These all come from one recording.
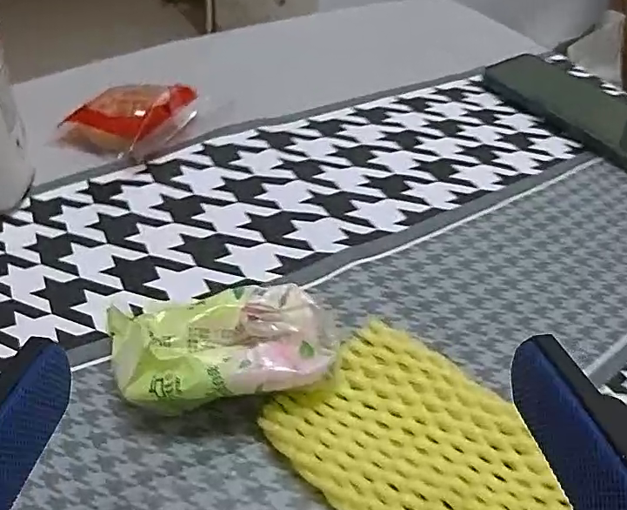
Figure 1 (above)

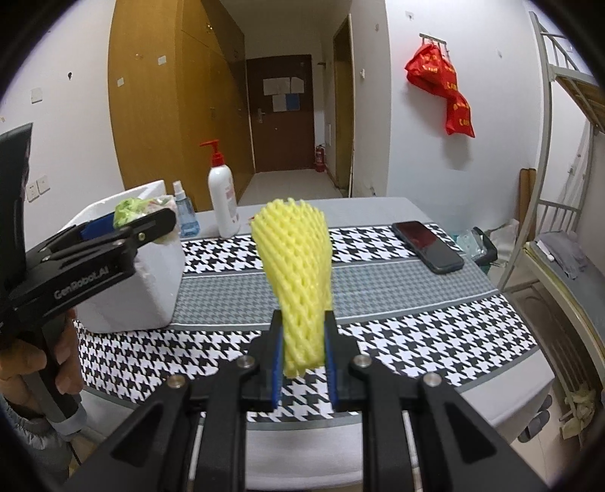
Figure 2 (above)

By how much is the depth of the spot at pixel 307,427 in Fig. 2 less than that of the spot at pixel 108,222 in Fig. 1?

94 millimetres

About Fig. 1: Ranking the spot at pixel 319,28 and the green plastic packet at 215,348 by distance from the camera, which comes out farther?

The spot at pixel 319,28

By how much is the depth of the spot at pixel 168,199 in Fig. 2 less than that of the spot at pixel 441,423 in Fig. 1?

27 millimetres

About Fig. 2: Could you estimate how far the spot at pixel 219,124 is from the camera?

1879 millimetres

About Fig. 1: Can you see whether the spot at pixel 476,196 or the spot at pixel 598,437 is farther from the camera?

The spot at pixel 476,196

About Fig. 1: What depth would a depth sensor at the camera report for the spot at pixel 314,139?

325 millimetres

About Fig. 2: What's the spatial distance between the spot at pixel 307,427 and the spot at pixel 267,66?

4140 millimetres

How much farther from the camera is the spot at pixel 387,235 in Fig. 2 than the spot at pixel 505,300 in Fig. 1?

204 millimetres

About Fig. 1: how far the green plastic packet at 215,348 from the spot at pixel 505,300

137 millimetres

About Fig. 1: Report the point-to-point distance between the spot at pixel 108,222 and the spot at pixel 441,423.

190 millimetres

